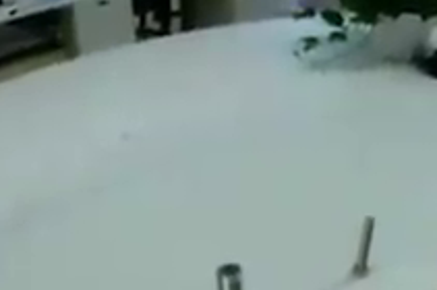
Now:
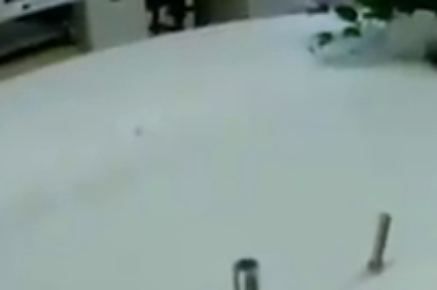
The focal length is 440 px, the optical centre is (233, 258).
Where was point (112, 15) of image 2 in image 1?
[100, 20]
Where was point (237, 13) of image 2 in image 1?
[223, 18]
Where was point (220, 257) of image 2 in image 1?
[203, 263]
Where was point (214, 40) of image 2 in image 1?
[200, 44]
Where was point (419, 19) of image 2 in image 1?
[404, 23]
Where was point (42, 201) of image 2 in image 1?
[29, 207]
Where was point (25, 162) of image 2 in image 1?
[13, 168]
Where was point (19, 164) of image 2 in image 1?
[6, 170]
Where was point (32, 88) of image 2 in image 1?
[19, 93]
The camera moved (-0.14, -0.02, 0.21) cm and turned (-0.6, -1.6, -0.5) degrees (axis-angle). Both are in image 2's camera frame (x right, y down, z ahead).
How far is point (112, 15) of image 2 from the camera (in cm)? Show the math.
In image 1: (100, 20)
Lens distortion: too large to triangulate
Depth: about 257.3 cm
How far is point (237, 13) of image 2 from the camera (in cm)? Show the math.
In image 1: (223, 18)
Lens distortion: too large to triangulate
Depth: about 326.3 cm
